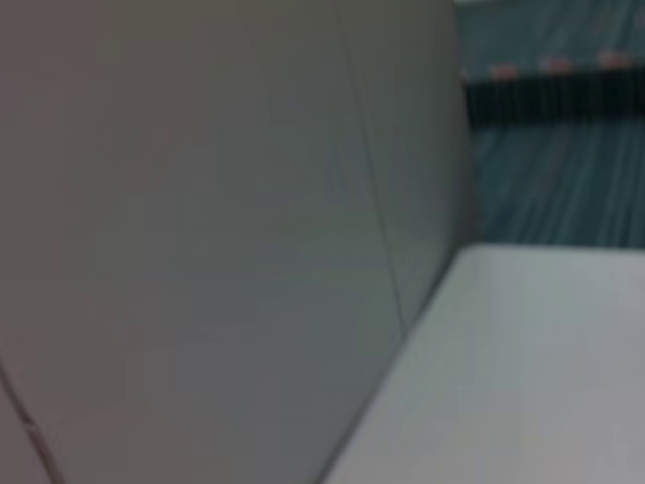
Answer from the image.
1. what depth is the point at 440,295 at
around 0.824 metres
2. The point at 101,190 and the point at 551,311: which of them is farther from the lens?
the point at 551,311
3. If I'm looking through this camera, how far away is the point at 35,414?
around 0.298 metres
4. What's the z-distance of the point at 25,347 from the camera?
around 0.290 metres
5. I'd like the distance from the camera to the point at 409,195.
around 0.726 metres
6. Find the depth of the point at 120,244.
around 0.341 metres
